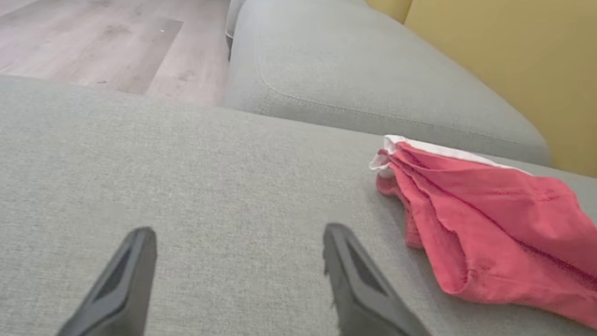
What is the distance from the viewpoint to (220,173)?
1.139 ft

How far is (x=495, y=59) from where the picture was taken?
1135 millimetres

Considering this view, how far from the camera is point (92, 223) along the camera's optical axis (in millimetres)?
260

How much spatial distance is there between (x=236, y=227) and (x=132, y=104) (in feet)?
0.748

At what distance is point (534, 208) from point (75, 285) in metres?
0.287

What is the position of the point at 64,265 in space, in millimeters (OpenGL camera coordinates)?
(-133, -55, -227)

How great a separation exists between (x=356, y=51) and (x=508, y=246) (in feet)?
2.334

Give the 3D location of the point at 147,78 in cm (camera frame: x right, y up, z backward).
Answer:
(-54.7, 32.8, -153.6)

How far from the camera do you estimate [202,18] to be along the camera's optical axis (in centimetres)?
255.6

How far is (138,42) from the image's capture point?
1879 mm

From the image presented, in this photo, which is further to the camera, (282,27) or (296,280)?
(282,27)

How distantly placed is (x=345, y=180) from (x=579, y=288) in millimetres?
181

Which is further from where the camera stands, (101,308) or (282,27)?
(282,27)

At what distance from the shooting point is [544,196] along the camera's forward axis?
30.4 cm

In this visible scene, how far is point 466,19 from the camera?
1.318m

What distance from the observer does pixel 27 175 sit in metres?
0.286

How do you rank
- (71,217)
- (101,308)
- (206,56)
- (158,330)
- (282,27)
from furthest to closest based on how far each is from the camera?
(206,56), (282,27), (71,217), (158,330), (101,308)

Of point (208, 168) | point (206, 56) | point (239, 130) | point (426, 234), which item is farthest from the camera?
point (206, 56)

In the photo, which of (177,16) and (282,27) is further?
(177,16)

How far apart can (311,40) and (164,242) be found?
77.1 centimetres

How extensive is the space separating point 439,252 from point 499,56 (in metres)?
0.984

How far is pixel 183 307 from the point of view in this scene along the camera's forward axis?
226mm

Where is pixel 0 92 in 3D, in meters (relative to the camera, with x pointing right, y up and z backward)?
(-0.297, 0.078, -0.399)
